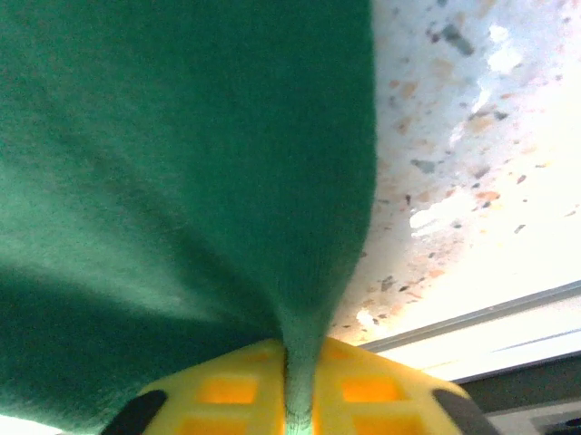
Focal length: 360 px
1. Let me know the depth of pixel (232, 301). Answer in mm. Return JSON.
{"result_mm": 71}
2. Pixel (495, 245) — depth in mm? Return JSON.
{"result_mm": 65}
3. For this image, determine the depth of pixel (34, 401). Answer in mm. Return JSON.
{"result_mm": 82}
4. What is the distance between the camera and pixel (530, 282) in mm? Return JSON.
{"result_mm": 71}
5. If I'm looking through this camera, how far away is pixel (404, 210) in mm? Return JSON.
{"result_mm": 60}
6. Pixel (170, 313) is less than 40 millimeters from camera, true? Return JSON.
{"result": false}
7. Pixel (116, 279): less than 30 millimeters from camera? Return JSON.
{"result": false}
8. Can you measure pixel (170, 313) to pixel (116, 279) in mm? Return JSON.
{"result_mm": 13}
